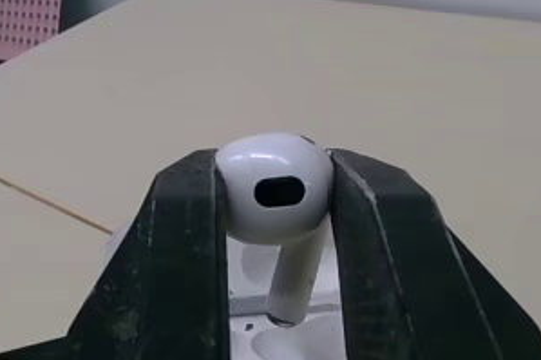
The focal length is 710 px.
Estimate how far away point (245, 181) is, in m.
0.093
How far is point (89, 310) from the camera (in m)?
0.067
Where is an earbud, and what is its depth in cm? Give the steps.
Pixel: (275, 172)
Endpoints: (236, 237), (325, 221)
Size in pixels = sqrt((325 - 236)^2 + (237 - 221)^2) = 90 px
Actual size: about 1.2 cm
Distance from the camera = focal length * actual size / size in pixels = 710 * 1.2 / 90 = 9.5 cm
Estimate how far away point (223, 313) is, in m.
0.064
